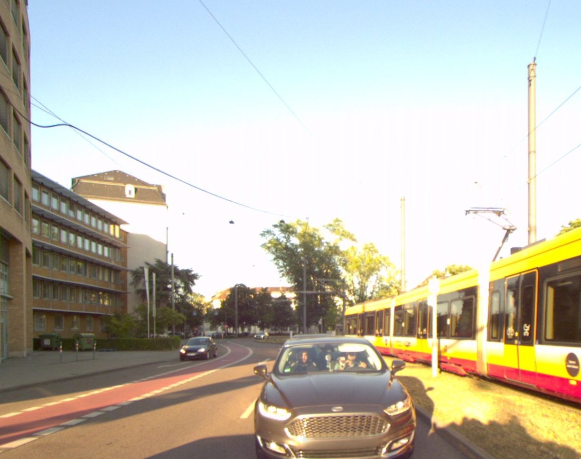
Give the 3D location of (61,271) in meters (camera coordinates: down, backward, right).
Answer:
(4.65, -46.69, -23.51)

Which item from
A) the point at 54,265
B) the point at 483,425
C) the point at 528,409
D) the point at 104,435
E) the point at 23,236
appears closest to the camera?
the point at 483,425

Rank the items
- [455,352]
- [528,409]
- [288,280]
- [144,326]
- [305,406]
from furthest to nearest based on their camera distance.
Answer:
1. [288,280]
2. [144,326]
3. [455,352]
4. [528,409]
5. [305,406]

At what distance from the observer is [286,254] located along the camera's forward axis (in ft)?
229

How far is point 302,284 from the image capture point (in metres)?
72.7

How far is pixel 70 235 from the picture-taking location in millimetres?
49224

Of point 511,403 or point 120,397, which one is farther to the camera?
point 120,397

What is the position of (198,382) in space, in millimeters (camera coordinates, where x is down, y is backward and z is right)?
(5319, -14654, -3233)

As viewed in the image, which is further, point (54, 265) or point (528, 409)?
point (54, 265)

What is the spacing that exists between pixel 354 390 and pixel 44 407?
916 centimetres

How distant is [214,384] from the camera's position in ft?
45.3

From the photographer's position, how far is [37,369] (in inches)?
739

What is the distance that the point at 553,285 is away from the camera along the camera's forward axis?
7.59 metres

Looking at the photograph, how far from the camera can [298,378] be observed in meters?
6.30

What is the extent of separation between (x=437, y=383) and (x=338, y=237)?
216 ft

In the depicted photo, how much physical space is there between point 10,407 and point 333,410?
405 inches

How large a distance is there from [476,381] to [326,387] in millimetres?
9513

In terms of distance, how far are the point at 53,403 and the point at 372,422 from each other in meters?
10.4

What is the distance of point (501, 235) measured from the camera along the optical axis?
12.8 meters

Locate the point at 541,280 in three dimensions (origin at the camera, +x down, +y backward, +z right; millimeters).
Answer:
(991, -8295, 5019)

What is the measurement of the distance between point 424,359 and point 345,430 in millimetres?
13397

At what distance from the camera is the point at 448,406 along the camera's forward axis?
802 centimetres

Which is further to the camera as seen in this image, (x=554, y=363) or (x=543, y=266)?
(x=543, y=266)
